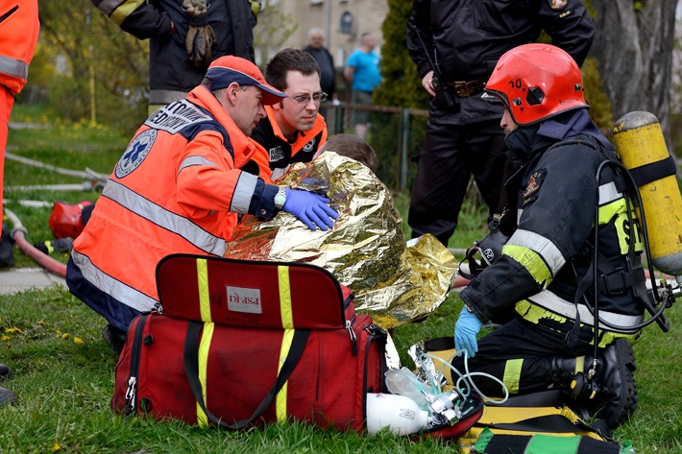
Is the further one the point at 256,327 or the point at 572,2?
the point at 572,2

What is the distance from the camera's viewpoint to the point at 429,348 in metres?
8.20

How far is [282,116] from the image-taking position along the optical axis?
30.7 ft

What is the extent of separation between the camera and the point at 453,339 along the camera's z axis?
8049 mm

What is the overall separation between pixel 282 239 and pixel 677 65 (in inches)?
1171

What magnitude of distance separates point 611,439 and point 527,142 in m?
1.39

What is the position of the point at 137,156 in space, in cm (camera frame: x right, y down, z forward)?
(-89, -31, 796)

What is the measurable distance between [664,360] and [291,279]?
11.2ft

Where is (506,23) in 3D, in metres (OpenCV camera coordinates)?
(0.95, -1.16, 10.38)

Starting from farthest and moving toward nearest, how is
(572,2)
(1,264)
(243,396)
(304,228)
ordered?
(1,264)
(572,2)
(304,228)
(243,396)

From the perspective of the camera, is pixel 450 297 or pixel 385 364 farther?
pixel 450 297

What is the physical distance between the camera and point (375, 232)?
780cm

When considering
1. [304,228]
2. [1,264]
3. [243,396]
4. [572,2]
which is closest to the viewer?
[243,396]

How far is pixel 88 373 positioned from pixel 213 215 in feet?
2.90

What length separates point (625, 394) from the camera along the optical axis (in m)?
7.12

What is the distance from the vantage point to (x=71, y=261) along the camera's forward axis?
8166 mm

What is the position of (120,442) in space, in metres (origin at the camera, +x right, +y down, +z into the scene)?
(-0.78, 0.76, 6.41)

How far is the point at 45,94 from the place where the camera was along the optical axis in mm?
62390

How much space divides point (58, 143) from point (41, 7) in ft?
12.1

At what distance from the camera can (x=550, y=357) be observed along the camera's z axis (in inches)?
296

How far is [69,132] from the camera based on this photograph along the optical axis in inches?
1556

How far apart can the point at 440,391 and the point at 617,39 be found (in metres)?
12.4
